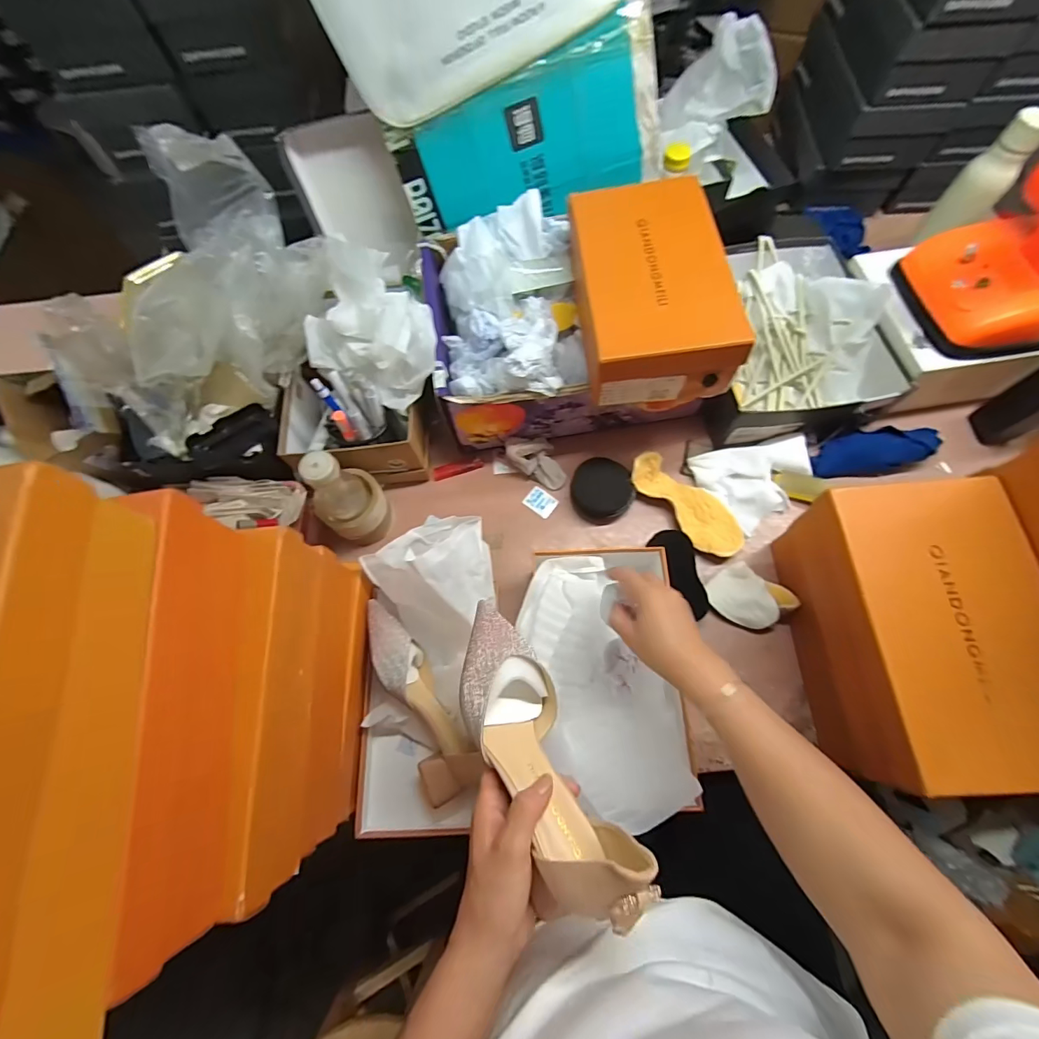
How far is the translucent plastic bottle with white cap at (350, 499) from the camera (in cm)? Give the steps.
Opposite edges: (300, 458), (385, 535)
Physical span across the view ≈ 15.4 cm
Span in the image = √((385 - 300)² + (535 - 458)²) = 115 px
Focal length ≈ 460 px
Depth = focal length · physical span / span in the image = 460 · 15.4 / 115 = 61.6 cm
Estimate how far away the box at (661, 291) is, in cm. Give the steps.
Opposite edges: (641, 183), (679, 404)
Physical span across the view ≈ 28.7 cm
Span in the image = √((679 - 641)² + (404 - 183)²) = 224 px
Depth = focal length · physical span / span in the image = 460 · 28.7 / 224 = 58.9 cm
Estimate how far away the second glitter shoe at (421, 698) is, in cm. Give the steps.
Opposite edges: (377, 599), (456, 797)
Physical span across the view ≈ 26.3 cm
Span in the image = √((456 - 377)² + (797 - 599)²) = 213 px
Depth = focal length · physical span / span in the image = 460 · 26.3 / 213 = 56.8 cm
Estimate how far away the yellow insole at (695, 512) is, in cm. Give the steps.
Opposite edges: (636, 457), (737, 553)
Physical span across the view ≈ 20.0 cm
Span in the image = √((737 - 636)² + (553 - 457)²) = 139 px
Depth = focal length · physical span / span in the image = 460 · 20.0 / 139 = 66.2 cm
